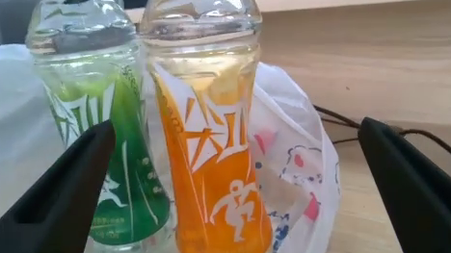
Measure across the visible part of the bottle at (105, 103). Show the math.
Physical size ~ 5.9 cm
Edges: (55, 120), (141, 92)
Apparent size = sqrt((141 - 55)**2 + (120 - 92)**2) = 90 px
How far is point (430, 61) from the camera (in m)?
0.383
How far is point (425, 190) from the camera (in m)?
0.084
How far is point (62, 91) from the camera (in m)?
0.192
